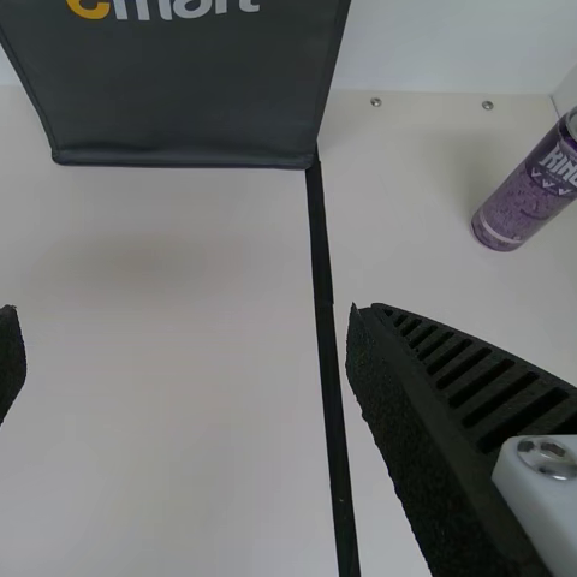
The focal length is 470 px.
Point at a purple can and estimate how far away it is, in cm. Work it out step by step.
Pixel: (542, 180)
Opposite edges: (525, 158), (572, 201)
Size in the image = √((572 - 525)² + (201 - 158)²) = 64 px
Real size ≈ 5.5 cm
Depth = focal length × real size / size in the image = 470 × 5.5 / 64 = 40.4 cm
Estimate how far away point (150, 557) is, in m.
0.38
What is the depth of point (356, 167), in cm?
54.6
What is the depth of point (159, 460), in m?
0.41
